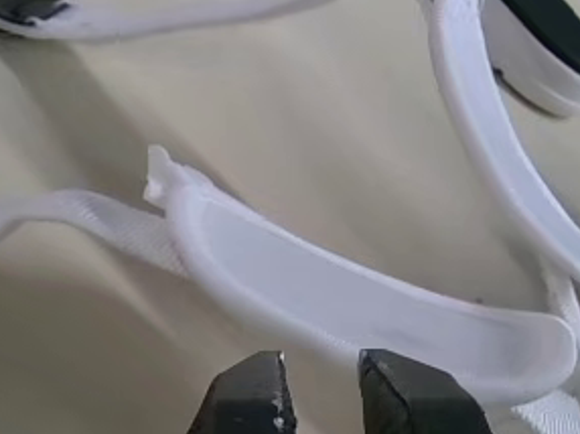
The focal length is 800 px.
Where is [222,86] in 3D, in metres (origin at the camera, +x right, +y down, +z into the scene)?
(-0.021, -0.039, 0.247)

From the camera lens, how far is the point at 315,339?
0.392 feet

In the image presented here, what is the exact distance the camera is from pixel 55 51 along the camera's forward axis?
0.214 m

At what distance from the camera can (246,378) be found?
8.6cm

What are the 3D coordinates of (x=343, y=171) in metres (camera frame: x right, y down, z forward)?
(0.016, -0.014, 0.253)

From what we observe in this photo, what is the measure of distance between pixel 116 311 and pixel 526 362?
81 mm

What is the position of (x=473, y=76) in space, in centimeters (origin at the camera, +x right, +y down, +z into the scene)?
(3.8, -2.9, 17.1)

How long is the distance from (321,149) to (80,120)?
0.082 m

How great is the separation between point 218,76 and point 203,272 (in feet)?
0.466

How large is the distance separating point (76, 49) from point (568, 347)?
5.86 inches

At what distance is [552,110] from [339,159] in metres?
0.177

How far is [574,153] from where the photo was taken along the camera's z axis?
0.396 m

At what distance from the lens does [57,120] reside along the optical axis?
198 millimetres

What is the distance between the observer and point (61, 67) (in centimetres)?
21.1

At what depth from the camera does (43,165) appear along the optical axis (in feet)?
0.604

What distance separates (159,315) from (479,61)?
86 mm

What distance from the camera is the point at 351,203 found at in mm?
243

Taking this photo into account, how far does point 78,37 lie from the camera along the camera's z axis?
0.690ft
